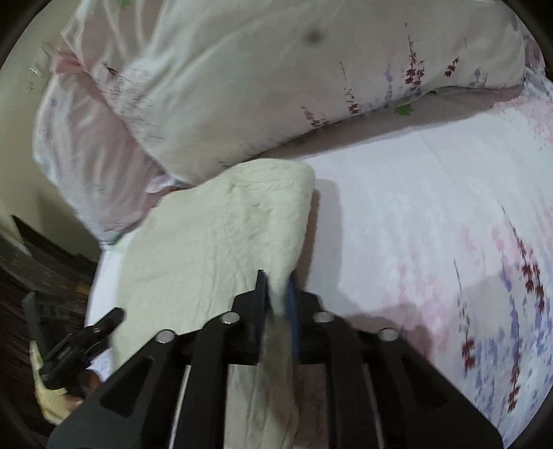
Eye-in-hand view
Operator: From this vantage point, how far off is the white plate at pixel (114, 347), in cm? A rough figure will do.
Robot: Not in view.
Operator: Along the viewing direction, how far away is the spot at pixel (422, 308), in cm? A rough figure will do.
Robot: 9 cm.
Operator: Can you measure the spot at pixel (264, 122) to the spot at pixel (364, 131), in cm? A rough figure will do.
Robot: 10 cm.
